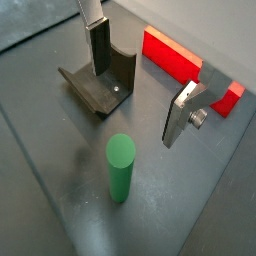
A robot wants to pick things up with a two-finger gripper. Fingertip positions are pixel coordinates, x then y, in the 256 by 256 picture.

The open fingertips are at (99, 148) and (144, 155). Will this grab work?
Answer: Yes

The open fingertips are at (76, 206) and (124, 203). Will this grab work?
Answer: No

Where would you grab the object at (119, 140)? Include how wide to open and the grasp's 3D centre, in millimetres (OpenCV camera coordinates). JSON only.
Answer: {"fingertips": [[99, 165], [141, 166]], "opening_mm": 53, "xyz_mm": [-5, 36, 196]}

